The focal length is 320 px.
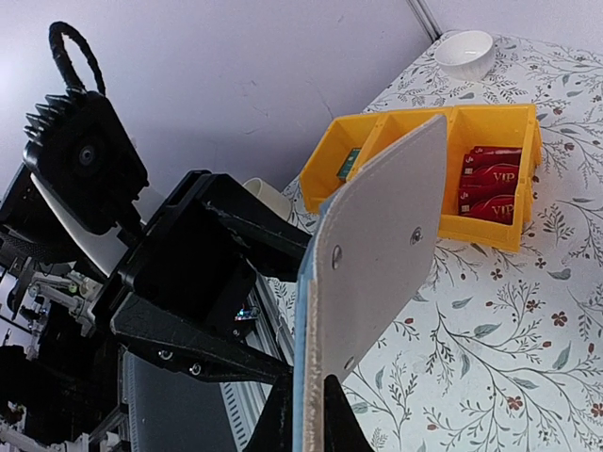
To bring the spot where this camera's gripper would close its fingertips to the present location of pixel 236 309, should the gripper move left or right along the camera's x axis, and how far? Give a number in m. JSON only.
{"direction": "left", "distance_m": 0.039}

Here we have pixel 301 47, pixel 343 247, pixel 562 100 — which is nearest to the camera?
pixel 343 247

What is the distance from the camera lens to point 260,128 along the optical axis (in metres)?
0.69

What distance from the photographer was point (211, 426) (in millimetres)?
464

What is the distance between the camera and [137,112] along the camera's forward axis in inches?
22.43

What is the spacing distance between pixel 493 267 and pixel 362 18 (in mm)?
612

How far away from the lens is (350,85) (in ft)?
2.31

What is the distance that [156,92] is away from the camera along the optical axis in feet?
1.86

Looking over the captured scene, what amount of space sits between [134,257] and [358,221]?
106 millimetres

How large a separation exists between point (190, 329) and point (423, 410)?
29.7 centimetres

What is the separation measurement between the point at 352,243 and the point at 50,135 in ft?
0.35

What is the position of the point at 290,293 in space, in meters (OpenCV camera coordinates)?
(-0.020, 0.114, 0.521)

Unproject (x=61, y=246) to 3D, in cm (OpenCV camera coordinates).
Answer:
(-15.1, 1.4, 16.1)

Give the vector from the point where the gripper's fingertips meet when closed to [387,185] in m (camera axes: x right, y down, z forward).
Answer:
(0.027, -0.066, 0.013)

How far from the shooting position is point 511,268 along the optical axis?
1.017ft

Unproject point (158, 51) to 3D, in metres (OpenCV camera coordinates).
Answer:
(-0.284, -0.340, 0.525)

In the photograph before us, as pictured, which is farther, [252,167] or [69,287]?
[69,287]

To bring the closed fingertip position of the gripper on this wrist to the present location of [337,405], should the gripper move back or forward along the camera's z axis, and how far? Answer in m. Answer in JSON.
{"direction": "back", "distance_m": 0.021}

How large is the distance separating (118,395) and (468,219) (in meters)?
0.96

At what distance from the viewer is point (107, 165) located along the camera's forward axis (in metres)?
0.10

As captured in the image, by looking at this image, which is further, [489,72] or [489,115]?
[489,72]

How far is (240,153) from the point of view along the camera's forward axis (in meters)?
0.70

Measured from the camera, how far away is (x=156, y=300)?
136 millimetres

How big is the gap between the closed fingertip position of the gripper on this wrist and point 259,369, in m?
0.02

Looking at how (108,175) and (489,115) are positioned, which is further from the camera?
(489,115)

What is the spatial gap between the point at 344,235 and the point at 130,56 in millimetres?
636

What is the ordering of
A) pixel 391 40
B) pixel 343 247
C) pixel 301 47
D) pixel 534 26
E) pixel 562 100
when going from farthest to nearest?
1. pixel 391 40
2. pixel 301 47
3. pixel 534 26
4. pixel 562 100
5. pixel 343 247
